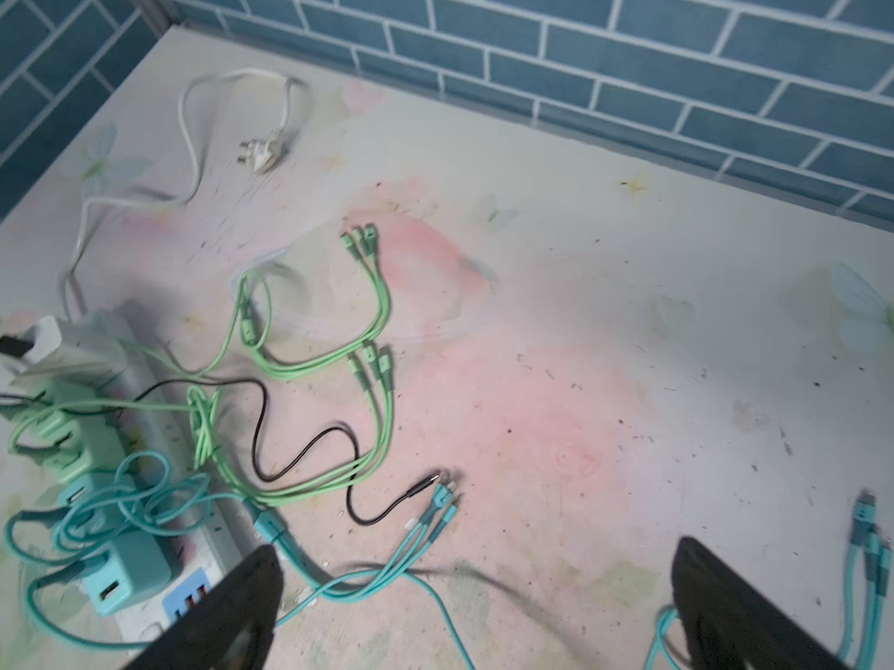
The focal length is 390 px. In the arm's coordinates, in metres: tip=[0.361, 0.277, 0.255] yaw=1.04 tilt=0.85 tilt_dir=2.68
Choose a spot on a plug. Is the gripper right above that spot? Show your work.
Plug: pixel (42, 339)
Where the gripper would land: (490, 522)
Error right in the image: about -0.335 m
Error up in the image: about 0.124 m
Image right, in the arm's axes = (cos(yaw), sin(yaw)) = (cos(1.04), sin(1.04)) = (0.506, 0.862)
Image up, in the arm's axes = (-sin(yaw), cos(yaw)) = (-0.862, 0.506)
Move = error right * image right + error up * image up = -0.335 * (0.506, 0.862) + 0.124 * (-0.862, 0.506) = (-0.276, -0.226) m
Goal = tip + move = (0.361, 0.277) + (-0.276, -0.226) = (0.085, 0.051) m
Length of the move = sqrt((-0.276)^2 + (-0.226)^2) = 0.357 m
Lined up (within 0.02 m)? 0.357 >= 0.02, so no
